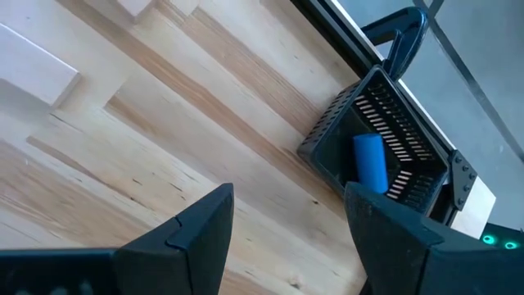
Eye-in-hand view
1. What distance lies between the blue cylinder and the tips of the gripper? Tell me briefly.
Approximately 19.9 cm.
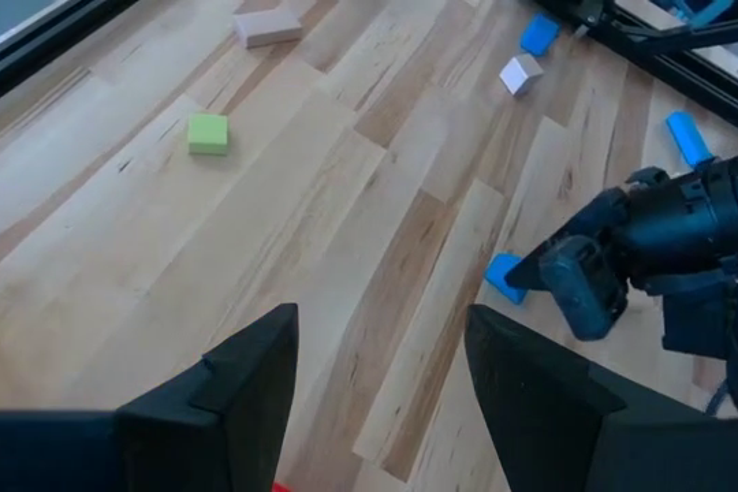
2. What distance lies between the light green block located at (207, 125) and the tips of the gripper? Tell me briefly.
Approximately 30.9 cm.
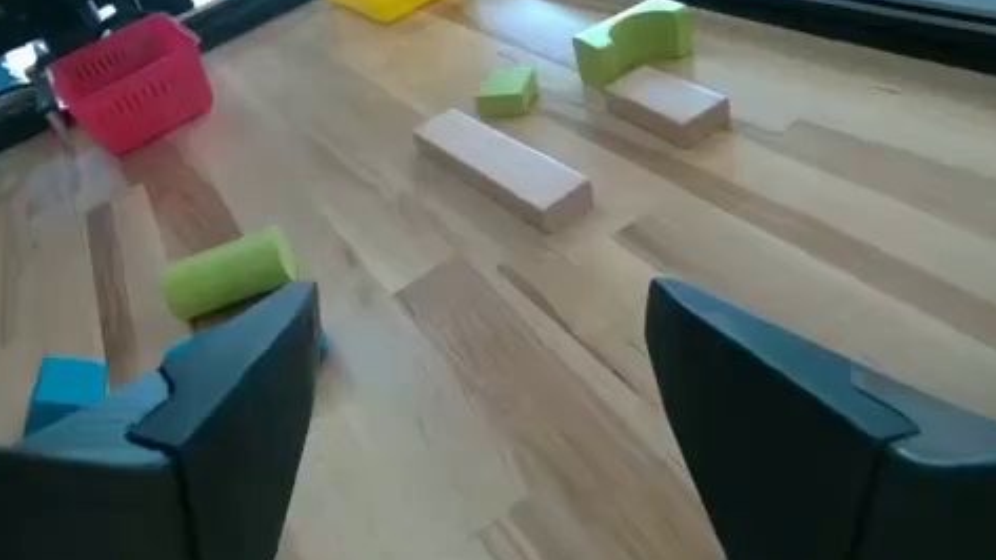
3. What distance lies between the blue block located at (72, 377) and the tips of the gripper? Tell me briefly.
Approximately 27.7 cm.
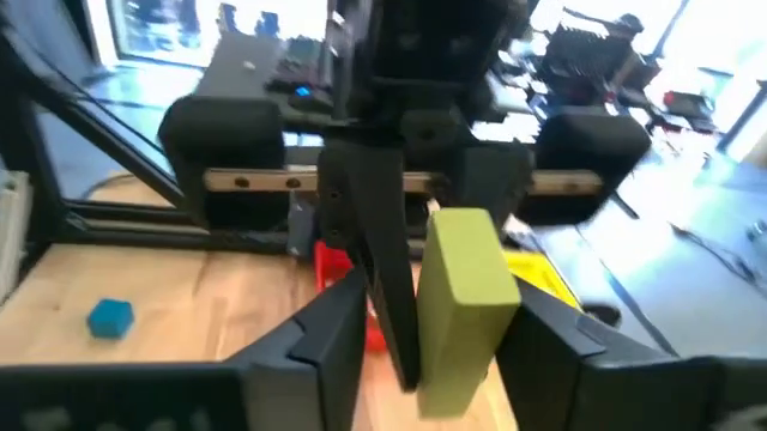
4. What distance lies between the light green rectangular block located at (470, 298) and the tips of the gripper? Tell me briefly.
Approximately 2.6 cm.
